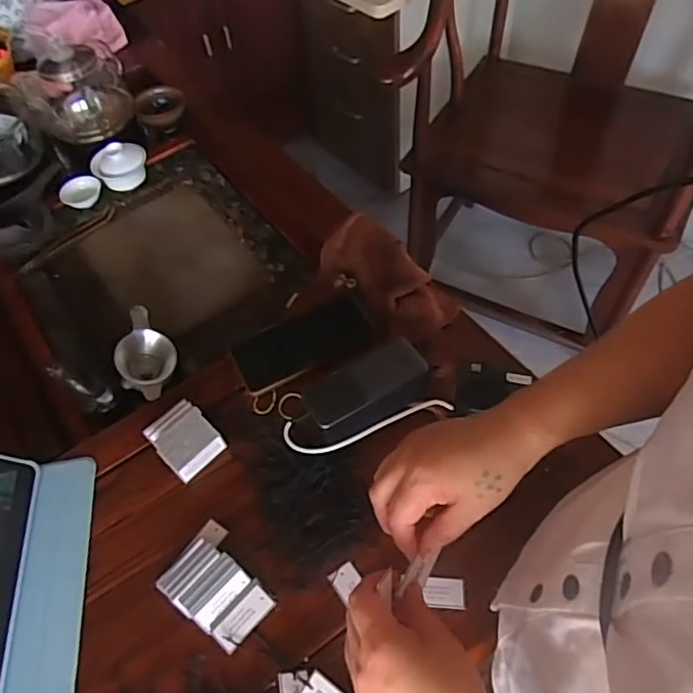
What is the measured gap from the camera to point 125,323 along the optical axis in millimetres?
807

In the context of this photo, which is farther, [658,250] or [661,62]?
[661,62]

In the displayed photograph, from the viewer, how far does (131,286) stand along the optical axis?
2.763 ft

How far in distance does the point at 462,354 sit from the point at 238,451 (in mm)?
270

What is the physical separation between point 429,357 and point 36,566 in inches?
18.22

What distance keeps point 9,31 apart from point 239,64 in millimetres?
696

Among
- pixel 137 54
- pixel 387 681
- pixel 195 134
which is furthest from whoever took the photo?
pixel 137 54

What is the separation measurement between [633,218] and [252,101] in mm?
1147

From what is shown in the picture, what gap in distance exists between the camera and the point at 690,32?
1.32 m

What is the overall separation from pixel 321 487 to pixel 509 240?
1391mm

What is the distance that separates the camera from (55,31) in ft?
3.41

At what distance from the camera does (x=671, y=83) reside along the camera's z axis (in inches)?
56.11

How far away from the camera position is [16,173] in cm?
93.7

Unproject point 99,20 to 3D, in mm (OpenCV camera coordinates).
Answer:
(-471, -619, 1092)

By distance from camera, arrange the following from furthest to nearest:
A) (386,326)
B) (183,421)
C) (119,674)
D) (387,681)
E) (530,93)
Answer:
(530,93)
(386,326)
(183,421)
(119,674)
(387,681)

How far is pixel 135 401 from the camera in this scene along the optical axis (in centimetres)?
69.8

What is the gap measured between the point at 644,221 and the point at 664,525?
3.485ft

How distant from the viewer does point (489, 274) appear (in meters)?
1.74

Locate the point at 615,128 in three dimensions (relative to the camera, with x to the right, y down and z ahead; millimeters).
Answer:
(633, -513, 1369)

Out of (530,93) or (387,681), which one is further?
(530,93)

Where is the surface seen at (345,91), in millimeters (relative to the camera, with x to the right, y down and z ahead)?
(-3, -736, 1668)

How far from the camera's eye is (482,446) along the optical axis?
37.8cm

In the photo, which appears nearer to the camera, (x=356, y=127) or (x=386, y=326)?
(x=386, y=326)
